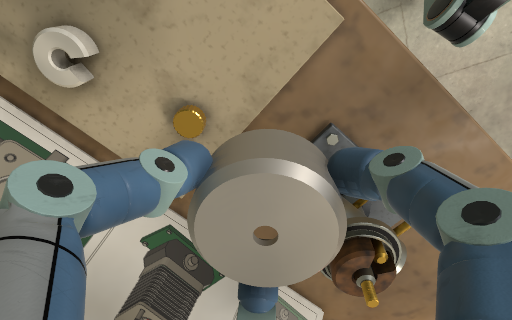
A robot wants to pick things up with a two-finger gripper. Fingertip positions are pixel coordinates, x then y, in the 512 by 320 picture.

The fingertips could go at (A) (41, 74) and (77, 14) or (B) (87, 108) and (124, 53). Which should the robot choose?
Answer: A

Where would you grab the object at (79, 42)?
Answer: [[46, 12], [90, 95]]

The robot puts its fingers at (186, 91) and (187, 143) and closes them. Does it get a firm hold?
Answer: Yes

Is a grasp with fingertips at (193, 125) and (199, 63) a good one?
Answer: No

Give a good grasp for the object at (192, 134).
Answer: [[167, 103], [215, 133]]

